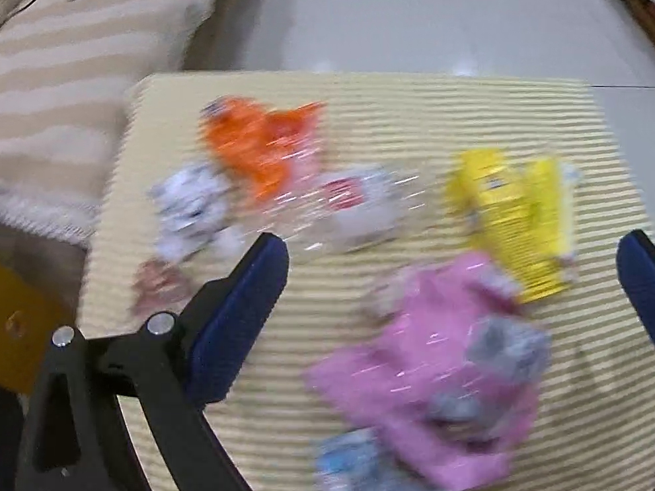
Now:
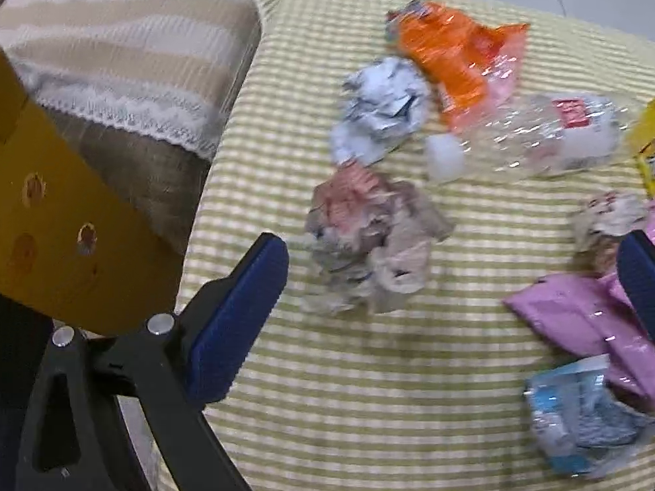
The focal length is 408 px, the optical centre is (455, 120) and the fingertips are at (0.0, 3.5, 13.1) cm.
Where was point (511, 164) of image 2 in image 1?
[314, 243]
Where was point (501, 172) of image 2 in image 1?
[307, 251]
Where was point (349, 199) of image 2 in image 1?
[147, 293]
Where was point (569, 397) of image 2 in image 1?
[351, 463]
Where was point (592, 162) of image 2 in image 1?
[385, 234]
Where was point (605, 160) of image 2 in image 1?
[403, 228]
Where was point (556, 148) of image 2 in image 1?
[333, 229]
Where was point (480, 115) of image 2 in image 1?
[282, 199]
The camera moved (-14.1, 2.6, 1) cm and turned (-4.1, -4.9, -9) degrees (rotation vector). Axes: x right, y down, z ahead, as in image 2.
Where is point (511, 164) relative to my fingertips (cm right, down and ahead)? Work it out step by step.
Same point in image 1: (314, 243)
Lens distortion: too large to triangulate
Depth ≈ 26.7 cm
Right of the camera = (x - centre x) · depth / focal length = (511 - 455) · 26.7 / 408 = 3.7 cm
Down from the camera = (y - centre y) · depth / focal length = (164 - 120) · 26.7 / 408 = 2.9 cm
From the fingertips = (right, down, depth) - fingertips = (3.7, 2.9, 26.7) - (0.0, 3.5, 13.1) = (3.7, -0.6, 13.6) cm
Would closing now pinch that exact spot? no
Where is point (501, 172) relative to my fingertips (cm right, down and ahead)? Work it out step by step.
Same point in image 1: (307, 251)
Lens distortion: too large to triangulate
Depth ≈ 29.1 cm
Right of the camera ≈ 3.4 cm
Down from the camera ≈ 3.8 cm
From the fingertips = (right, down, depth) - fingertips = (3.4, 3.8, 29.1) - (0.0, 3.5, 13.1) = (3.4, 0.3, 16.0) cm
Would closing now pinch that exact spot? no
